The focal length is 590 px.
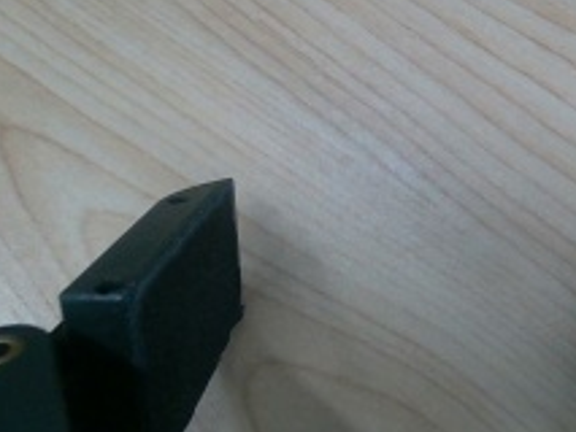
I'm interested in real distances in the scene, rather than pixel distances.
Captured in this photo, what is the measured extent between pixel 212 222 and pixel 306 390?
34 mm

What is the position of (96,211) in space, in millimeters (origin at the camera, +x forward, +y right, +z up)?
(121, -36, 1)

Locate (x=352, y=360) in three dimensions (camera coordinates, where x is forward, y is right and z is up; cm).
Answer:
(10.0, 1.1, -2.4)

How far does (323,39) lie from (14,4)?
76mm

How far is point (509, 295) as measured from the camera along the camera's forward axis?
10.0cm

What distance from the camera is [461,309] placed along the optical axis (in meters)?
0.101

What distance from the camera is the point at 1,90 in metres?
0.139

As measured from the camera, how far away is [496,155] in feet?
0.370

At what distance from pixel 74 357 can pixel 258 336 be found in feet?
0.137

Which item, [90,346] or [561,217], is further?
[561,217]

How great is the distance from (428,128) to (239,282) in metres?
0.049

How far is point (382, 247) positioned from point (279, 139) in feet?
0.105

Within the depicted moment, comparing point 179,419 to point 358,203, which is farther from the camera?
point 358,203

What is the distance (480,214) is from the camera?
4.24 inches

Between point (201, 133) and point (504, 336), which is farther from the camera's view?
point (201, 133)

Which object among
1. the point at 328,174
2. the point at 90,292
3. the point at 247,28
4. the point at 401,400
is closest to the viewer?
the point at 90,292

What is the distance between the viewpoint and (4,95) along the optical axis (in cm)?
13.8

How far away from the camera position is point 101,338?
0.066m

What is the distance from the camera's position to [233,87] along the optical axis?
130 mm

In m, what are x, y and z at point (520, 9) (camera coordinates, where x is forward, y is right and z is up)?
(0.129, 0.054, 0.048)

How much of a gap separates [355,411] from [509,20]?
9.2 centimetres

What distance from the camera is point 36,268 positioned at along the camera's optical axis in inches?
4.63

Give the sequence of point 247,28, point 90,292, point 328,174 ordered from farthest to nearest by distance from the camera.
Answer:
point 247,28 → point 328,174 → point 90,292
